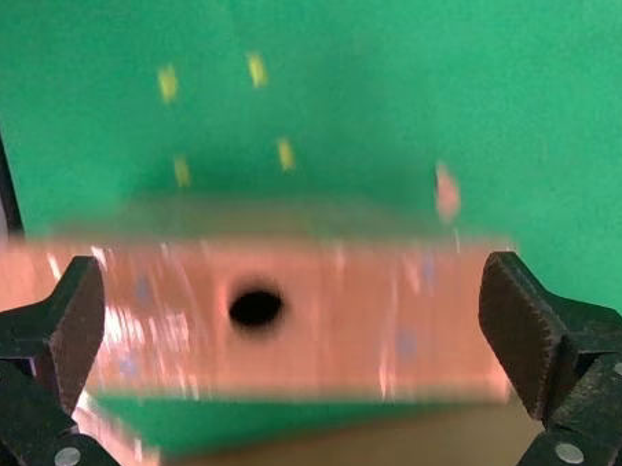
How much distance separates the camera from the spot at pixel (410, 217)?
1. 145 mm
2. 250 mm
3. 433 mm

3

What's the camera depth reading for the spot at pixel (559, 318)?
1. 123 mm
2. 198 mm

1

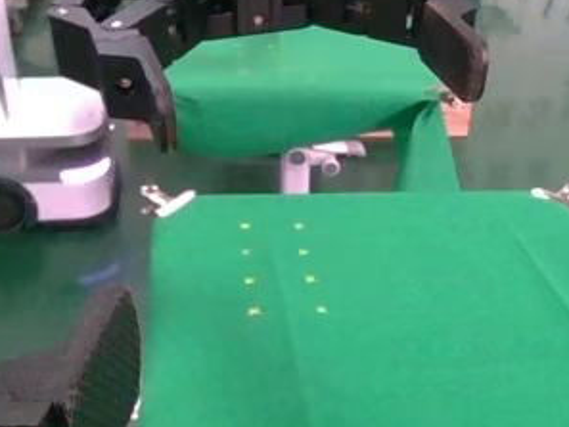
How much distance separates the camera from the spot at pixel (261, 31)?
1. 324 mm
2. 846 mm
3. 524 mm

1

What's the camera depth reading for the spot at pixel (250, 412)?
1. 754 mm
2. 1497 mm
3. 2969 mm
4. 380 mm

1

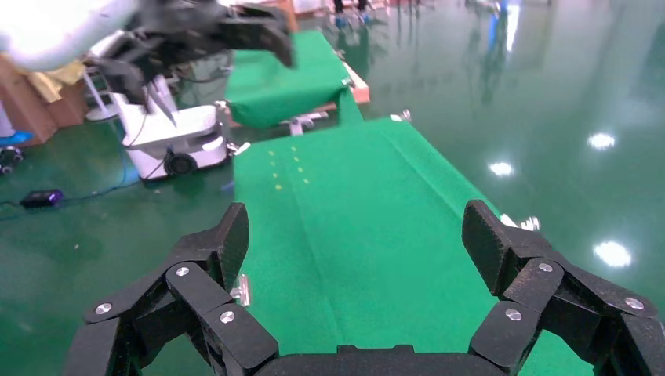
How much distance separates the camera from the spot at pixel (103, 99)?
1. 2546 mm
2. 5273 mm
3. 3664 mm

1

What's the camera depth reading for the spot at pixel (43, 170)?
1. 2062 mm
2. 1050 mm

1

